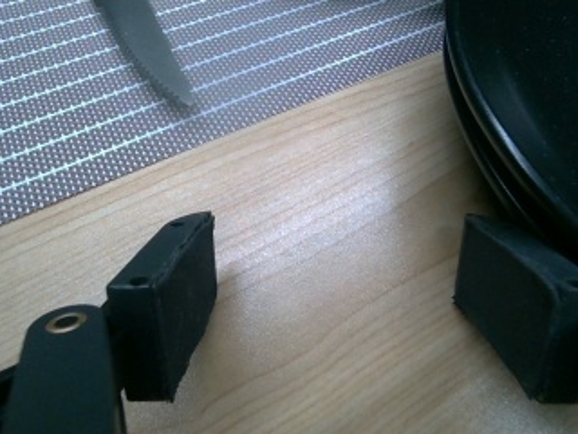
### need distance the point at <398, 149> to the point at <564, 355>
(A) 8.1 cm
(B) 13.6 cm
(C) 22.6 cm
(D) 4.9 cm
(A)

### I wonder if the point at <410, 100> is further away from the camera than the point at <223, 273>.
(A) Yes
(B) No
(A)

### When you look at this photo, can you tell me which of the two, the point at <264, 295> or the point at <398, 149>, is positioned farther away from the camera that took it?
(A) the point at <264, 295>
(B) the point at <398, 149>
(B)

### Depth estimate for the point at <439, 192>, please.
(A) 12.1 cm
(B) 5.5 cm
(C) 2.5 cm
(A)

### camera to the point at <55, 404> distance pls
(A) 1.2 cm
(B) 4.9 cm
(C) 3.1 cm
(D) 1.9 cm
(B)

